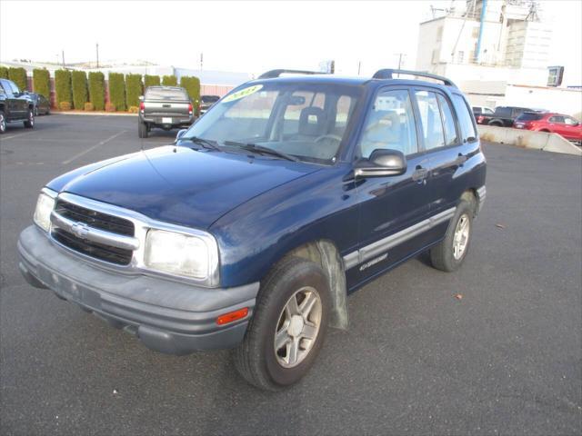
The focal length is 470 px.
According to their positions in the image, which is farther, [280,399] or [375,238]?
[375,238]

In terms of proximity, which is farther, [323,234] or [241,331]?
[323,234]

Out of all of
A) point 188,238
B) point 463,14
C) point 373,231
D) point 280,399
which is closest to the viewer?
point 188,238

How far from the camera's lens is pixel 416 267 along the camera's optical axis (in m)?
5.11

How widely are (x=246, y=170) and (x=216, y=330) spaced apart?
41.4 inches

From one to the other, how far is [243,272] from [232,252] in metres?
0.13

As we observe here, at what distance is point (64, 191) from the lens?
2.88m

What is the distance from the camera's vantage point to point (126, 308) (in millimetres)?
2359

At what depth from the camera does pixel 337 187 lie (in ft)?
9.75

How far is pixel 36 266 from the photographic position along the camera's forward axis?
9.27 feet

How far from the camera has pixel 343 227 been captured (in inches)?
119

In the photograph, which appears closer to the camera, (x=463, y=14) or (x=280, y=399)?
(x=280, y=399)

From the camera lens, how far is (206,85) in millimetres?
44219

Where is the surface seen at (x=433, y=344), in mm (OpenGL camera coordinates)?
(1047, -933, -3494)

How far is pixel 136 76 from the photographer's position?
3606 centimetres

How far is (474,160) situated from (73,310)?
4086 mm

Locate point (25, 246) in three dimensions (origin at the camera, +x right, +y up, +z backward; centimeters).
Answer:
(-168, -18, -299)

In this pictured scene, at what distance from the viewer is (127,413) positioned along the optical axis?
2.60 metres

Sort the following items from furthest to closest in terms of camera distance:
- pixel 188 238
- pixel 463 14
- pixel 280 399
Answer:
pixel 463 14
pixel 280 399
pixel 188 238

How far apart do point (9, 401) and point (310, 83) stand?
293cm

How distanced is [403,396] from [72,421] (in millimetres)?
1868

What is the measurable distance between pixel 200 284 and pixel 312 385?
1102 millimetres

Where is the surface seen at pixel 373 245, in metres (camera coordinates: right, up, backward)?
(0.59, -0.20, -3.39)
